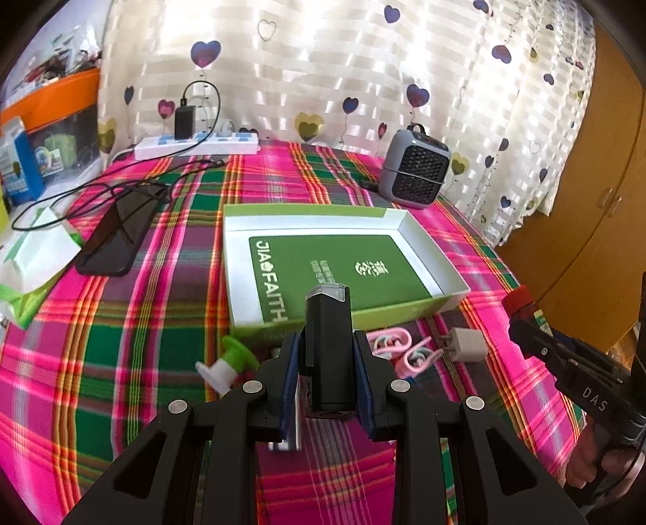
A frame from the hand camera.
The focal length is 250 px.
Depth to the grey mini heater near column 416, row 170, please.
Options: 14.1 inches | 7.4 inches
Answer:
14.1 inches
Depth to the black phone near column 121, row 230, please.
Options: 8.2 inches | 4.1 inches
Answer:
8.2 inches
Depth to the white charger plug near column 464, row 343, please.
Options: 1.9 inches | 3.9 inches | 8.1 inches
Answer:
8.1 inches
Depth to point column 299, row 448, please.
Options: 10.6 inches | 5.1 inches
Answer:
5.1 inches
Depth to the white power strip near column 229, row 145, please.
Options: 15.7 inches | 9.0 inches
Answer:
15.7 inches
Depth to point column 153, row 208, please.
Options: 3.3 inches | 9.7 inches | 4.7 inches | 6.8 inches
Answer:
9.7 inches
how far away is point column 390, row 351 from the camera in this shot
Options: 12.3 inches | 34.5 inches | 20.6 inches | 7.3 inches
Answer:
7.3 inches
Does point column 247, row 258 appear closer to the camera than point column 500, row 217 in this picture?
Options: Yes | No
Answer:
Yes
